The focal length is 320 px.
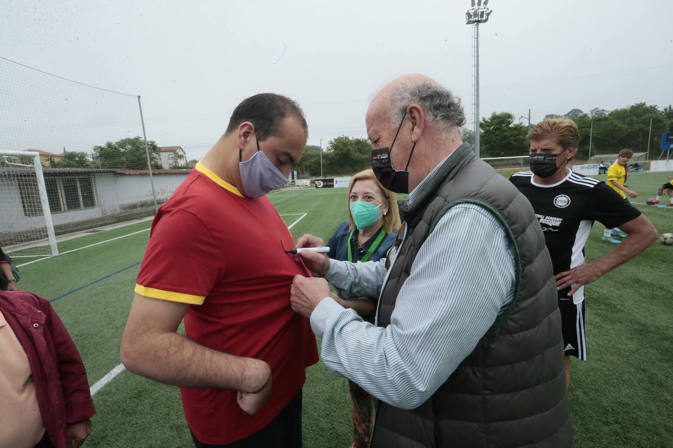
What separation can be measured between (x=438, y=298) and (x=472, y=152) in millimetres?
610

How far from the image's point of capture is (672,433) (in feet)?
8.15

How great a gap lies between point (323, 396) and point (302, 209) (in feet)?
44.3

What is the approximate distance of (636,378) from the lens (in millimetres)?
3105

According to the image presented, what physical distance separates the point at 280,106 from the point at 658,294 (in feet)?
21.0

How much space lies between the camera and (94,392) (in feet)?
10.8

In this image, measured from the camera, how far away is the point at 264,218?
4.98 ft

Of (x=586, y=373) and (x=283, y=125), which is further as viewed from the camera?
(x=586, y=373)

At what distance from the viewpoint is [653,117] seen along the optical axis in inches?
1905

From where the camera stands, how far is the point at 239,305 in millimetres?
1310

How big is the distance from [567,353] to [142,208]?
2584 centimetres

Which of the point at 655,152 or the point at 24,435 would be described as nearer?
the point at 24,435

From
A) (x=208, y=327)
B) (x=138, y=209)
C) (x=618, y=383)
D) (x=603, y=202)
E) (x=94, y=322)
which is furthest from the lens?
(x=138, y=209)

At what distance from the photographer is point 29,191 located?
11656 mm

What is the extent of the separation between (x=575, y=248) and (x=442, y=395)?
2287 mm

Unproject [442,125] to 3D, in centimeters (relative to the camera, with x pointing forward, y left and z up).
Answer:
(121, -40, 37)

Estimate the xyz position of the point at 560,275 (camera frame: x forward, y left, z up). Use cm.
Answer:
(256, -178, -41)

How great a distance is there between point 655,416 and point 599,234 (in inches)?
308

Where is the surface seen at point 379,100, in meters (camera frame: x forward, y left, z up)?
(1.29, -0.17, 0.50)

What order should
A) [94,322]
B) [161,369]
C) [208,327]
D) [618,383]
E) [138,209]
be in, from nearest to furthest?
1. [161,369]
2. [208,327]
3. [618,383]
4. [94,322]
5. [138,209]

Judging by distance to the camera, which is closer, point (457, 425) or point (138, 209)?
point (457, 425)

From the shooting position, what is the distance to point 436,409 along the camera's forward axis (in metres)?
1.07

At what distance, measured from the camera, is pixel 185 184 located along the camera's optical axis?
132cm
